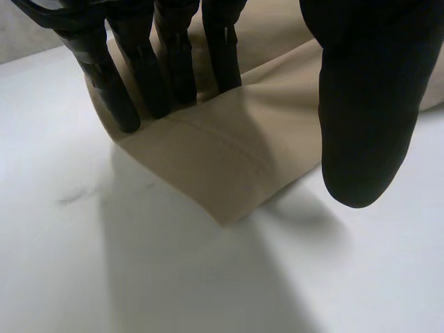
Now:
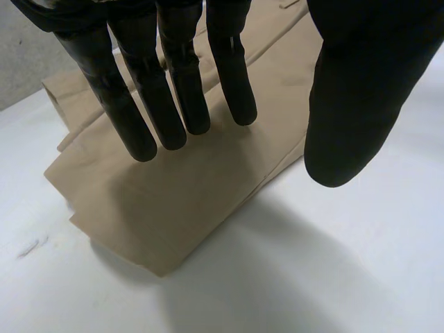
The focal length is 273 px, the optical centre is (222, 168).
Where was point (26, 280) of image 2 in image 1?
[63, 236]
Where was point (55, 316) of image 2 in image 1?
[90, 302]
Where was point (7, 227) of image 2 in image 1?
[54, 162]
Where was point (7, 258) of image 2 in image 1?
[47, 199]
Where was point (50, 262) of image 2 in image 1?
[97, 222]
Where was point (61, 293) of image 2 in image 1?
[103, 270]
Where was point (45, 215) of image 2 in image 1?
[99, 160]
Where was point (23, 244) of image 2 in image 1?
[67, 188]
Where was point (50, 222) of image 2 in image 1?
[104, 170]
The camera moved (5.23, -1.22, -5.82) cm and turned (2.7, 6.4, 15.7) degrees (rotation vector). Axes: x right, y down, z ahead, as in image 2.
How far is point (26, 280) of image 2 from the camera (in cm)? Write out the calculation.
In image 1: (63, 236)
Lens distortion: small
With the camera's turn undone = (63, 236) rotated by (-2.7, -6.4, -15.7) degrees = (46, 304)
Parallax in y = 304 - 280 = 24 px
Pixels from centre = 304 - 168 = 136 px
Depth = (focal length * move down - pixels from centre * move ahead) / parallax = (273 * (-1.22) - 136 * (-5.82)) / 24 = (-333.06 - (-791.52)) / 24 = 458.46 / 24 = 19.1 cm
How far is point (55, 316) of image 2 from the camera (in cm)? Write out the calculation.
In image 1: (90, 302)
Lens distortion: small
With the camera's turn undone = (90, 302) rotated by (-2.7, -6.4, -15.7) degrees = (94, 364)
Parallax in y = 364 - 316 = 48 px
Pixels from centre = 364 - 168 = 196 px
Depth = (focal length * move down - pixels from centre * move ahead) / parallax = (273 * (-1.22) - 196 * (-5.82)) / 48 = (-333.06 - (-1140.72)) / 48 = 807.66 / 48 = 16.8 cm
